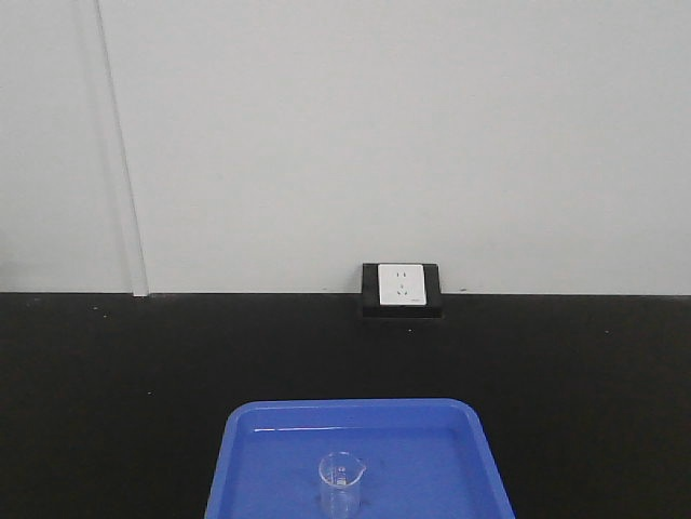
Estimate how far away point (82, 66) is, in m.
0.884
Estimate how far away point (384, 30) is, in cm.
86.3
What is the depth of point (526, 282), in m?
1.057
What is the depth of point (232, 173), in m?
0.955
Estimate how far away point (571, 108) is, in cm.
91.5
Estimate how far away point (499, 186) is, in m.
0.968
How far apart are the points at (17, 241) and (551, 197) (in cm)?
101.2
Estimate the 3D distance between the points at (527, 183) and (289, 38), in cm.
48.9
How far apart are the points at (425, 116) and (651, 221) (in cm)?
47.8
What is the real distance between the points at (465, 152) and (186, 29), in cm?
51.4
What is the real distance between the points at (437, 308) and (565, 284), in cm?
28.8
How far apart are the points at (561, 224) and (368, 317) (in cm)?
40.9
